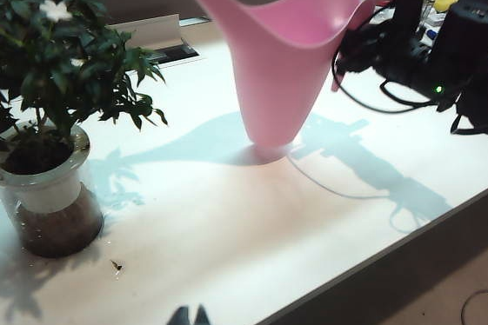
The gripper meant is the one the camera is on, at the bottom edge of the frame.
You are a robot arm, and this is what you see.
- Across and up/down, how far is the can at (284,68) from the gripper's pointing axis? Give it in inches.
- Right 2.8 in / down 2.1 in
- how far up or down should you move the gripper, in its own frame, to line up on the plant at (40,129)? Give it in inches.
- Down 3.7 in
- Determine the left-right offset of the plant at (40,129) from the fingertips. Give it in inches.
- Left 7.8 in
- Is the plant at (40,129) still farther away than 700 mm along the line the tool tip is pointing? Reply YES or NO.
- NO
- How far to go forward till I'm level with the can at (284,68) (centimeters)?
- Around 42.5 cm
